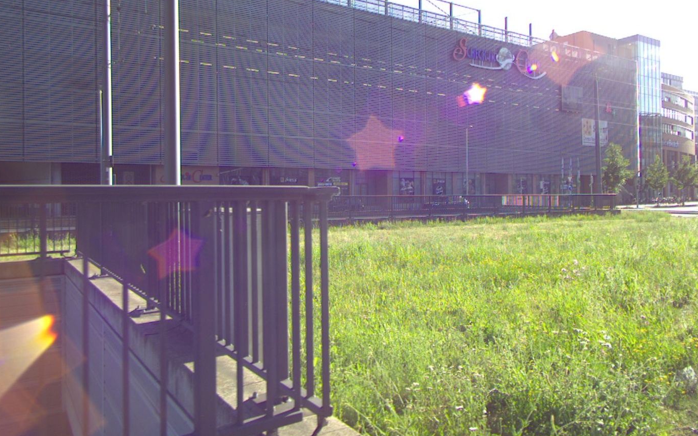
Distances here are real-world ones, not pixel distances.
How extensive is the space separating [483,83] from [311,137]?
2913 cm

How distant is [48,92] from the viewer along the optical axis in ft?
124

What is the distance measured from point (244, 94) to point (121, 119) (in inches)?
467

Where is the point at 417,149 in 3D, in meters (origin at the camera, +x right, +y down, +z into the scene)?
(8.22, -7.92, 61.08)

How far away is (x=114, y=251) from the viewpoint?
5.26 metres

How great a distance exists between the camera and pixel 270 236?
2288mm

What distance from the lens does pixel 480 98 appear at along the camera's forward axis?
2658 inches

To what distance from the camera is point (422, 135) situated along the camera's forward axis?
204ft

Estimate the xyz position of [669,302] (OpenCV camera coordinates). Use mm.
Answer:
(3571, 901, 6055)

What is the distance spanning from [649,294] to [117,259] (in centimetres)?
613

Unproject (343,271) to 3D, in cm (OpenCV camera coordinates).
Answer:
(-11, 92, 910)

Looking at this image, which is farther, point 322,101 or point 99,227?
point 322,101

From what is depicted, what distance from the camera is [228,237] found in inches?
120

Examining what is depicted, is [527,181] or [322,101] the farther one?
[527,181]

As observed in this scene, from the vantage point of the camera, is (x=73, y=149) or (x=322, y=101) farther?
(x=322, y=101)

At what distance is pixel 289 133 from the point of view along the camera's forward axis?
166ft

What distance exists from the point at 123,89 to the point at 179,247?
145 feet

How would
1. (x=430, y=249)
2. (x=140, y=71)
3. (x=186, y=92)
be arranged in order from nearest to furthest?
(x=430, y=249) < (x=140, y=71) < (x=186, y=92)

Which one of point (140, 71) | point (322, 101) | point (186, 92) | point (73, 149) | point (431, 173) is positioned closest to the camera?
point (73, 149)

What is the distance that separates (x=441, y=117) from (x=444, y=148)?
3.86 m

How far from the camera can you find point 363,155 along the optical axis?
56740 mm

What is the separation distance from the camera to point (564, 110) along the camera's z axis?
78.2 metres

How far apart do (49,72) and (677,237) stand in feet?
138
